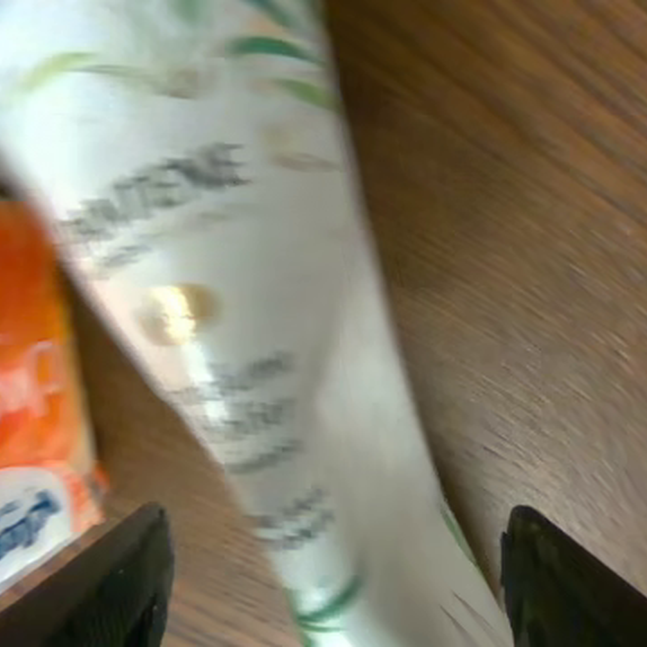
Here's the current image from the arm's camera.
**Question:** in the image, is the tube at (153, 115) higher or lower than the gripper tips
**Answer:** higher

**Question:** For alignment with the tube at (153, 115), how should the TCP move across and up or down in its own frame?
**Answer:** 0.023 metres to the left / 0.064 metres up

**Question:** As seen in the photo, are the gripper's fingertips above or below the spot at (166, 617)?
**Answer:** above

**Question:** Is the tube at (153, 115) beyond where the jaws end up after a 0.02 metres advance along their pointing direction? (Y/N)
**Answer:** N

